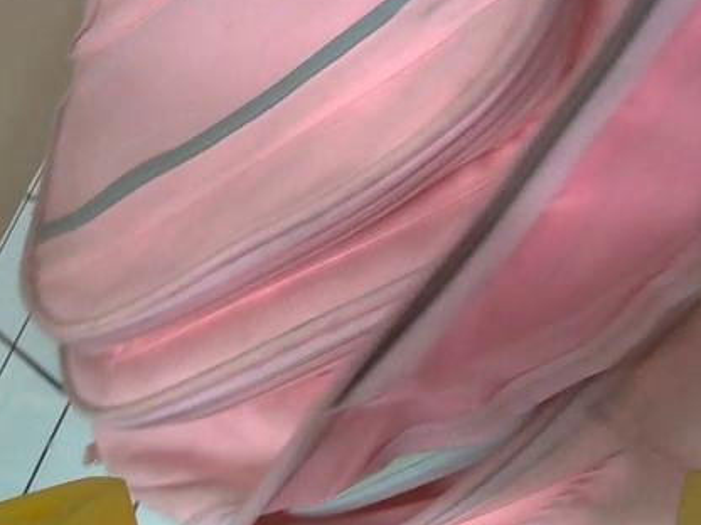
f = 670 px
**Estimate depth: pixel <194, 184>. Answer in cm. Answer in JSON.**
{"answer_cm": 21.4}

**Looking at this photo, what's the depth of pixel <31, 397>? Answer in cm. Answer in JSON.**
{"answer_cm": 43.4}

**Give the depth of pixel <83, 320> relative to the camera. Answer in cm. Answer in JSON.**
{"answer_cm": 22.1}

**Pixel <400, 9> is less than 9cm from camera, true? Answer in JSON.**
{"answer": false}

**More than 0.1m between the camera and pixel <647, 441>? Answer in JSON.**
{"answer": true}

